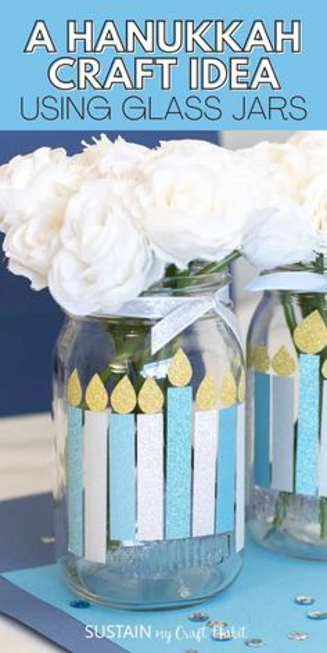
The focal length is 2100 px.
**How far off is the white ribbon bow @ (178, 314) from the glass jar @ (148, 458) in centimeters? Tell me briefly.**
7.5 centimetres

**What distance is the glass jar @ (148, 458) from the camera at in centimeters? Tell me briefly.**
Close to 107.1 centimetres.

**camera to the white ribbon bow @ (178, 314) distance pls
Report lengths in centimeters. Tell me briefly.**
About 106.7 centimetres.

